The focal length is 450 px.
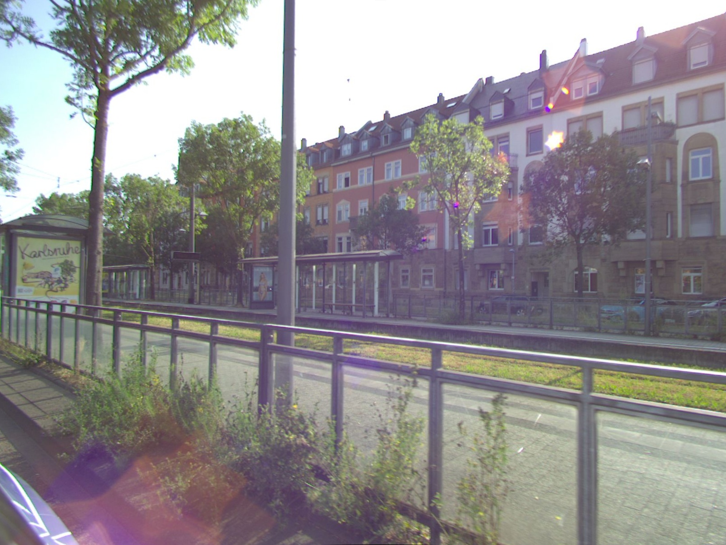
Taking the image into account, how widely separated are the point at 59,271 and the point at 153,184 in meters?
24.7

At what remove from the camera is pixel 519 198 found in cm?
2341

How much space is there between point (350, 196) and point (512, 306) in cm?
3598

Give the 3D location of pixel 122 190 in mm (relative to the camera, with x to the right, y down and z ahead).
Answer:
(-16905, -5622, 32682)

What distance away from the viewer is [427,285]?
42.0 m

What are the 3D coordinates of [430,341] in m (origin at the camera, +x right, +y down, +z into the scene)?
(1.95, 1.92, 12.84)

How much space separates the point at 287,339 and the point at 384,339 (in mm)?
2840

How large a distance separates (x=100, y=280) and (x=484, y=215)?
32.9 meters

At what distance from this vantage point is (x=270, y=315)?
19436 millimetres

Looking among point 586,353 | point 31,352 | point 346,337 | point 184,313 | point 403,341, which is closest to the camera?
point 31,352

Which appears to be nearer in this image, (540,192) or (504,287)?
(540,192)

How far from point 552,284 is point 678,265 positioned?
8084mm

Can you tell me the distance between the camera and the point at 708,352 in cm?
874

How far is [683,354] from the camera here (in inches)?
354

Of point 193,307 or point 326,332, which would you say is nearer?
point 326,332

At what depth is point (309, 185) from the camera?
1063 inches

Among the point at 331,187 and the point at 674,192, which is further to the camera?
the point at 331,187

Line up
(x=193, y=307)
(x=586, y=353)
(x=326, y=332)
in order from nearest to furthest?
(x=586, y=353) < (x=326, y=332) < (x=193, y=307)

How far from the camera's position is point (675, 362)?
30.0 feet

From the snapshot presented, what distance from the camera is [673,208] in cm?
2796

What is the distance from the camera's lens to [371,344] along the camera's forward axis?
12.3 meters

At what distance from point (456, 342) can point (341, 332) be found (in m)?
4.36

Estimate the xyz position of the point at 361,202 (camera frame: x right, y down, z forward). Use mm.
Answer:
(-135, -7249, 48087)
